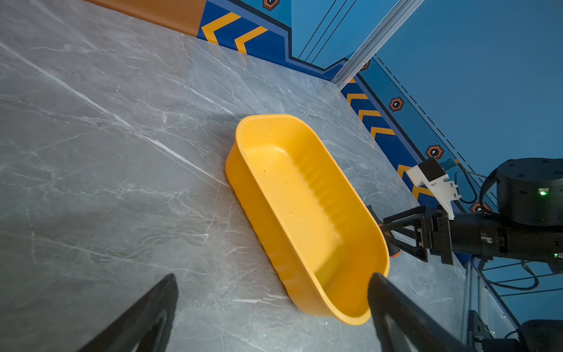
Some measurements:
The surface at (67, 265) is 0.0 centimeters above the table.
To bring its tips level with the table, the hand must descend 12.5 centimeters.
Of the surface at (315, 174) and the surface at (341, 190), the surface at (315, 174) is lower.
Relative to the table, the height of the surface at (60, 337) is 0.0 centimeters.
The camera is 21.4 centimeters above the table.
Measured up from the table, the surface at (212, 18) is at 2.7 centimeters.
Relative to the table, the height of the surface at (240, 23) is 4.1 centimeters.
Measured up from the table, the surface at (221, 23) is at 2.6 centimeters.
